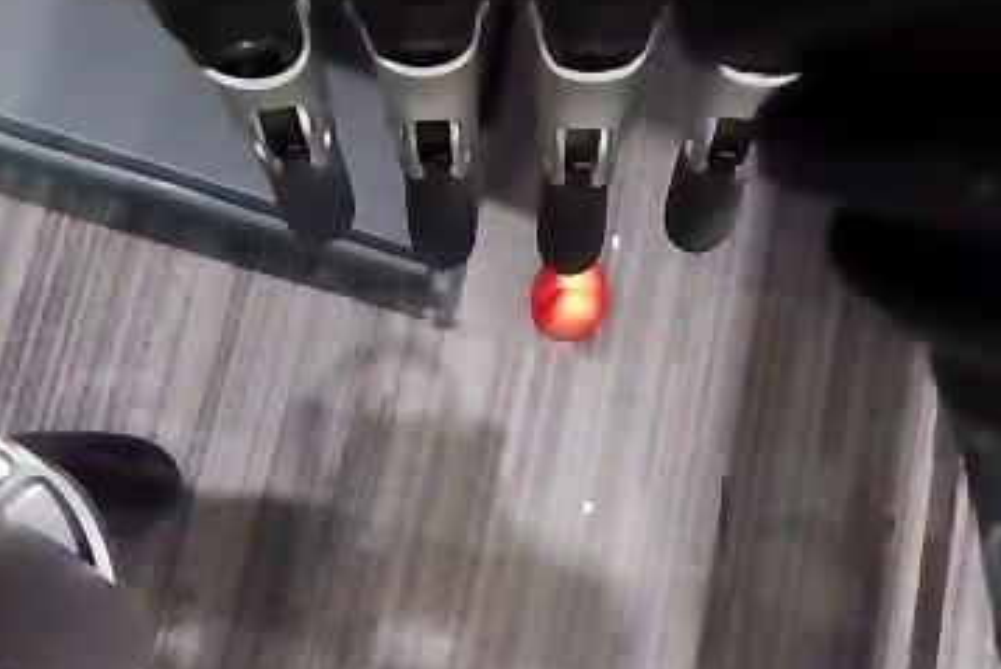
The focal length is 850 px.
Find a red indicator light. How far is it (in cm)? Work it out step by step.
Location: (569, 300)
Edge pixels: (532, 300), (608, 300)
Size in the image = 608 - 532 = 76 px
Physical size: about 5.3 cm
Depth = focal length * physical size / size in the image = 850 * 5.3 / 76 = 59.3 cm
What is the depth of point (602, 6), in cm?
9.6
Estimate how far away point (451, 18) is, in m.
0.11
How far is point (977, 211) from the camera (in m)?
0.06
